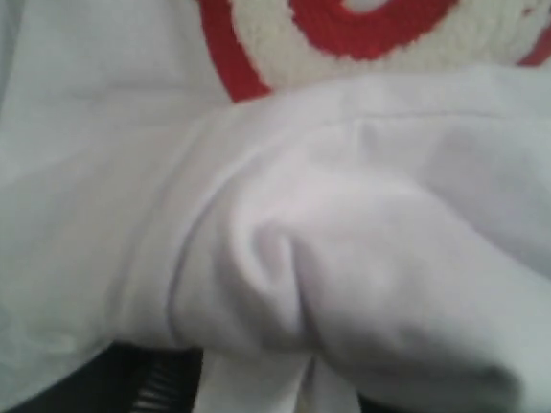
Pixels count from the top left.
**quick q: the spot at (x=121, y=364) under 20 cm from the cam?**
Yes

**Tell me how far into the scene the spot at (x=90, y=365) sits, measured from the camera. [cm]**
7.9 cm

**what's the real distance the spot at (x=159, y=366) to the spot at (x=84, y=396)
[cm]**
2.0 cm

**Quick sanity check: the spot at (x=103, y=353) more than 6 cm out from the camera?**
Yes

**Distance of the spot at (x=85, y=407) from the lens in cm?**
6.6 cm

